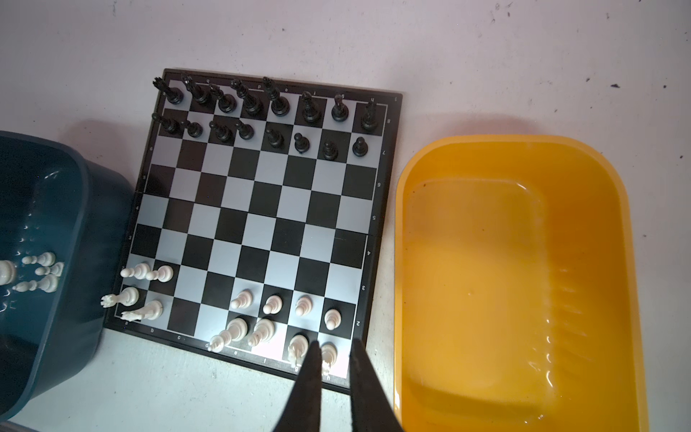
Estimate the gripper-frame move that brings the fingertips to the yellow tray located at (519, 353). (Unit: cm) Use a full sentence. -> Along the gripper's own axes, the yellow tray is offset from the fingertips by 17.8 cm to the right, 12.3 cm down and 8.5 cm forward.
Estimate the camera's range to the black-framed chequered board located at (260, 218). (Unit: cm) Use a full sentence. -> The camera depth at the black-framed chequered board is 25.6 cm.
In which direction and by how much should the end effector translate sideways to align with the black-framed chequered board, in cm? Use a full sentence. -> To be in line with the black-framed chequered board, the fingertips should slide 7.3 cm to the left.
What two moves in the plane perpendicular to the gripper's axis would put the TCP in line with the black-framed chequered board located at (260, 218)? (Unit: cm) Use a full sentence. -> The in-plane displacement from the gripper axis to the black-framed chequered board located at (260, 218) amounts to 7.3 cm to the left and 3.1 cm down.
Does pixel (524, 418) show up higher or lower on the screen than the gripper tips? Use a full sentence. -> Pixel (524, 418) is lower in the image.
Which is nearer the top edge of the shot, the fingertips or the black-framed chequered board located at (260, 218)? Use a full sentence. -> The black-framed chequered board located at (260, 218) is closer to the top edge than the fingertips.
